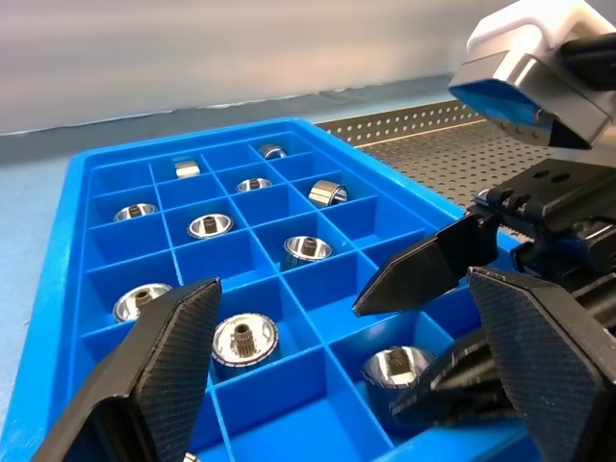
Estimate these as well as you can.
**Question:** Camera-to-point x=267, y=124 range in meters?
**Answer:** 0.403

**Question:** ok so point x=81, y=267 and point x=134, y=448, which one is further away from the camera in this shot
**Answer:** point x=81, y=267

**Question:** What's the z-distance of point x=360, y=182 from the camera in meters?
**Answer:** 0.303

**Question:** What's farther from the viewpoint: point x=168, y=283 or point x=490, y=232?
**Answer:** point x=168, y=283

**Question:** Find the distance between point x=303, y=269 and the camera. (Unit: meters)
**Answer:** 0.222

